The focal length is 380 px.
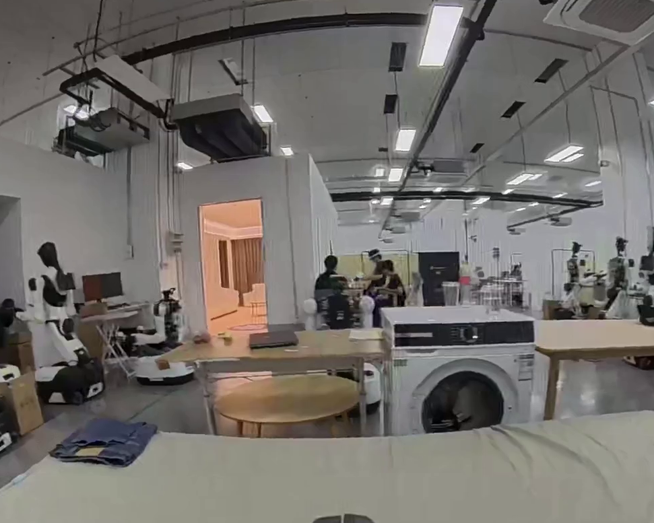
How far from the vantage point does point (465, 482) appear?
0.703 meters

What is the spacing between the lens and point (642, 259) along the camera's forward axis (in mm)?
3432

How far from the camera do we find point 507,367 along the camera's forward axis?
53.33 inches

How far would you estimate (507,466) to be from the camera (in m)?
0.746

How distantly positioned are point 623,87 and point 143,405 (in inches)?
335.47

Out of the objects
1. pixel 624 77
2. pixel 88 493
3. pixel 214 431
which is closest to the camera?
pixel 88 493

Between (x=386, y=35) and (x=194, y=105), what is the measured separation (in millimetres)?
3426

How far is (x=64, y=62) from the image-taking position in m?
3.860

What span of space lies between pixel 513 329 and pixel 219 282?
6.237 meters

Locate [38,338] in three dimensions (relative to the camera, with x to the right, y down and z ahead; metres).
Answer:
(-3.594, 0.751, 3.836)

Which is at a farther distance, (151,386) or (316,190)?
(316,190)

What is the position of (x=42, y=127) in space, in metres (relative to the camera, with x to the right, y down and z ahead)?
(-4.237, -2.298, 4.687)

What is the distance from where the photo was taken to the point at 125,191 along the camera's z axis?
5.916 metres

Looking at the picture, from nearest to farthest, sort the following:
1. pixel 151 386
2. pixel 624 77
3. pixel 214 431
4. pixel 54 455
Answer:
pixel 54 455, pixel 214 431, pixel 151 386, pixel 624 77

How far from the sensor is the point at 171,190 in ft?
20.779

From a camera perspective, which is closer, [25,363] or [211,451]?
[211,451]

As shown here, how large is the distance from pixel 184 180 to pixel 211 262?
159.0 centimetres

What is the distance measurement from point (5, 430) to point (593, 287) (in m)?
7.871

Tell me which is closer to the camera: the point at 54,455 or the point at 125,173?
the point at 54,455

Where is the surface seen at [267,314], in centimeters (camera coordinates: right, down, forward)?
(-101.5, 88.0, 646.4)

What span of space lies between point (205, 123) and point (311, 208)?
2.293 meters

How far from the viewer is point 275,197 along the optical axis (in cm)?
655.8

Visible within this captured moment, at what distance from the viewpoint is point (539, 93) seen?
740.0 centimetres
